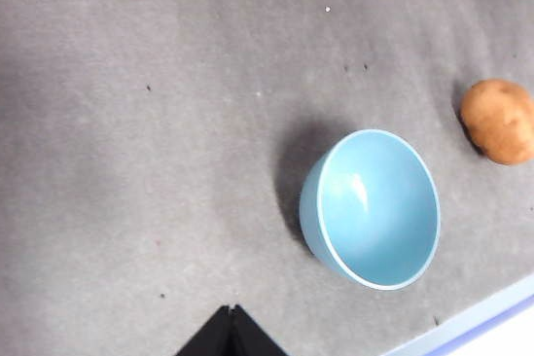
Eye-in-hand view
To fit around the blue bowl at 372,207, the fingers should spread 119 mm.
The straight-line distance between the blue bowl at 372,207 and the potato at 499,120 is 173 mm.
